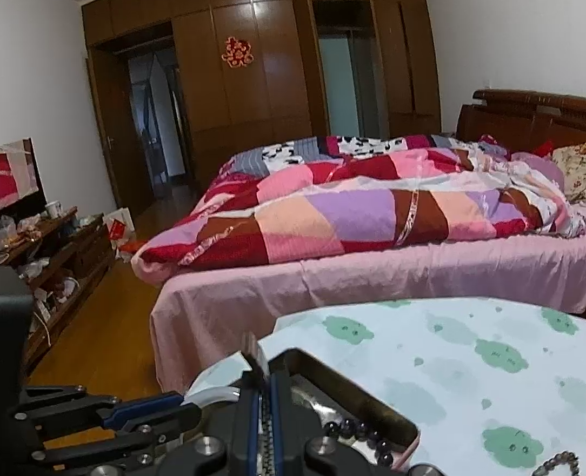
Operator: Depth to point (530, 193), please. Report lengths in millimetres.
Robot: The camera is 1080 millimetres from point (530, 193).
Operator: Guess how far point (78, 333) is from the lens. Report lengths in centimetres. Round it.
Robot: Somewhere near 144 centimetres.
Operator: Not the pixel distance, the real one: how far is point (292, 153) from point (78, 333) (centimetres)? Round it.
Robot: Around 158 centimetres.
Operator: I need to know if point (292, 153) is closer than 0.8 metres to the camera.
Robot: No.
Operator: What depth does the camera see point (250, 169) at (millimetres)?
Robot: Somewhere near 1726 millimetres.
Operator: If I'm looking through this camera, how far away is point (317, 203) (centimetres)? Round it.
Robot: Close to 97 centimetres.
